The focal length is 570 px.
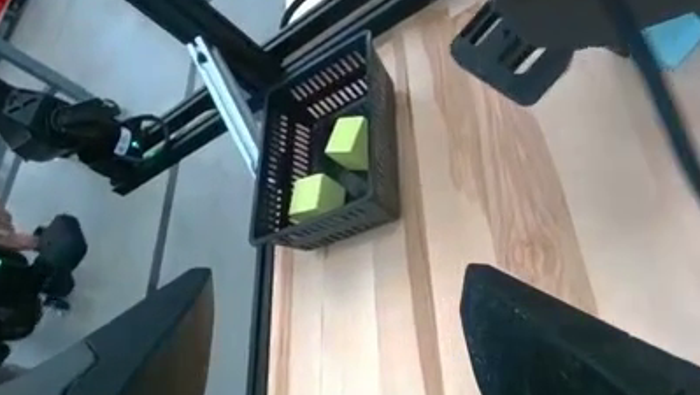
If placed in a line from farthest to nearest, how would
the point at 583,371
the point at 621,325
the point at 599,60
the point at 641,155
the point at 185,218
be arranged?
the point at 185,218
the point at 599,60
the point at 641,155
the point at 621,325
the point at 583,371

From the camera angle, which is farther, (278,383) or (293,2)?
(293,2)

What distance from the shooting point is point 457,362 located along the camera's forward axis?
0.331 meters

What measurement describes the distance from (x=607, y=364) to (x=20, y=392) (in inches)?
2.63

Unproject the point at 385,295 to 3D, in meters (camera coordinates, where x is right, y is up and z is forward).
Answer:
(0.022, -0.065, 0.383)

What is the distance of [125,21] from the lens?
3471 millimetres

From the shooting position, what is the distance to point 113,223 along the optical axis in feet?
8.542

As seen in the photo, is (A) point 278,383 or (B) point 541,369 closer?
(B) point 541,369

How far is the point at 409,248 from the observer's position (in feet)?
1.275

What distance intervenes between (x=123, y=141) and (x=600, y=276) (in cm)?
55.2

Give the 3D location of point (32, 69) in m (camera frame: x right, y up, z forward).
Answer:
(-1.585, 0.640, 2.658)

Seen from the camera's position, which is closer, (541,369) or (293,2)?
(541,369)

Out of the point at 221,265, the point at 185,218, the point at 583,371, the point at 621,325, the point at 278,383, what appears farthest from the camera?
the point at 185,218

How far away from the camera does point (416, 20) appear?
49.4cm

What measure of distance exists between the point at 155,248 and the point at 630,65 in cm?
216.4

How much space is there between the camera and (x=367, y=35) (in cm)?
43.2

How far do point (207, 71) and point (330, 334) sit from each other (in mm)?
269

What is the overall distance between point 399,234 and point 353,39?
0.155 m

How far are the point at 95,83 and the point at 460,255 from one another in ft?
11.198

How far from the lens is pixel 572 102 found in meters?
0.362

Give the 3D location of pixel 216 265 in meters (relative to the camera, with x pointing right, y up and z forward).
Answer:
(-0.466, -0.238, 1.935)

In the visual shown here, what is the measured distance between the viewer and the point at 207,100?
630mm

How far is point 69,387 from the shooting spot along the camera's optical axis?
0.059 meters
